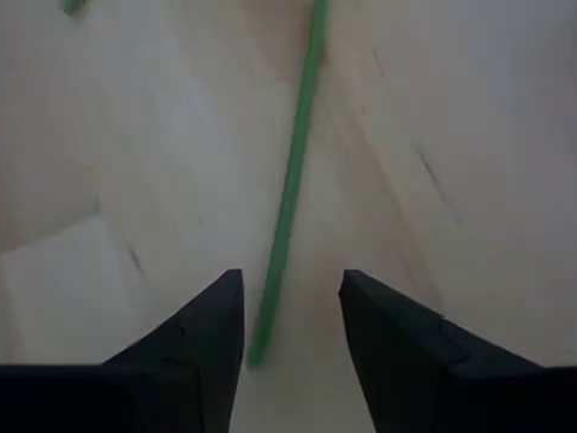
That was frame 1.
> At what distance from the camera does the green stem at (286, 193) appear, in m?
0.126 m
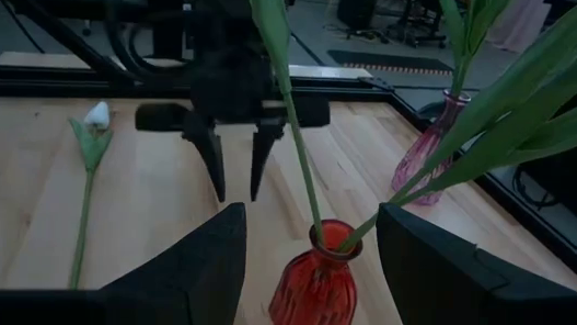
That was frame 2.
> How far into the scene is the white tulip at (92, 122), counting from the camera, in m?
0.467 m
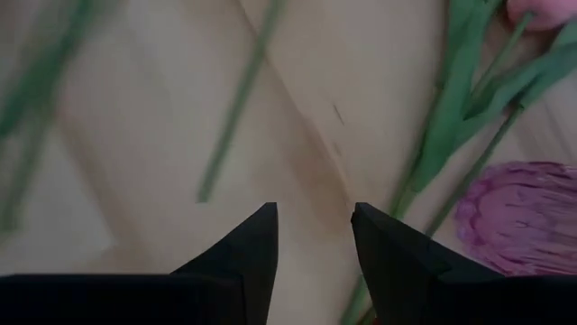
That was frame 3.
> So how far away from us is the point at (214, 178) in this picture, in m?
0.173 m
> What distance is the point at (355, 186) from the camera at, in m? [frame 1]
0.126 m
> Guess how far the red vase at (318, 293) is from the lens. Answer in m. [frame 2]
0.238 m
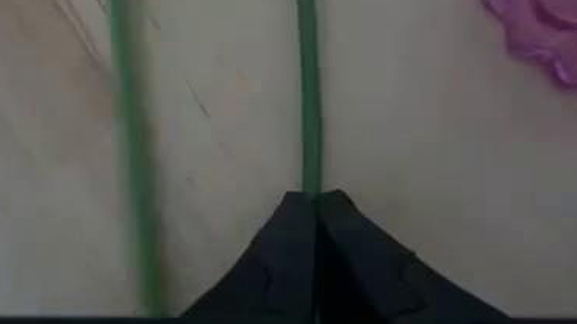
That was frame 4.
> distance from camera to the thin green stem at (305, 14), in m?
0.100 m
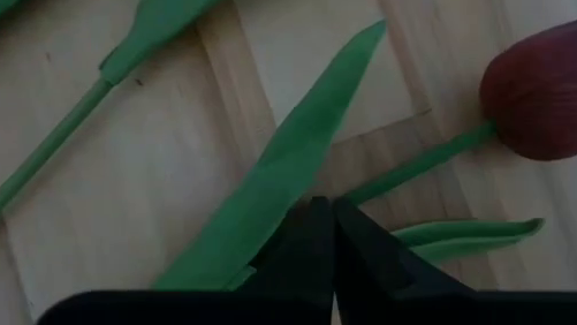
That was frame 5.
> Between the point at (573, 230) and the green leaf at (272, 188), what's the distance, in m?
0.084 m
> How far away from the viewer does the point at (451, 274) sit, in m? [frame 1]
0.122 m
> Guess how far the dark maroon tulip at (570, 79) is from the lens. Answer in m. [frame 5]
0.080 m
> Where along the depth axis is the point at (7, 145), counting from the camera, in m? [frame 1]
0.131 m
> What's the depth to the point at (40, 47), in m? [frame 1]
0.137 m
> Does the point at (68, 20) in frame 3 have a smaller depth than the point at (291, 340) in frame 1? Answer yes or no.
no
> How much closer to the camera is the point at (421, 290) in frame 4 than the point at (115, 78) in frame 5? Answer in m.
0.042 m
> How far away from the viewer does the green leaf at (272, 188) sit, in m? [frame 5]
0.105 m
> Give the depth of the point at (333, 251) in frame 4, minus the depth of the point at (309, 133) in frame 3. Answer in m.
-0.090 m
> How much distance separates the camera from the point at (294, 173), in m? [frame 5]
0.105 m
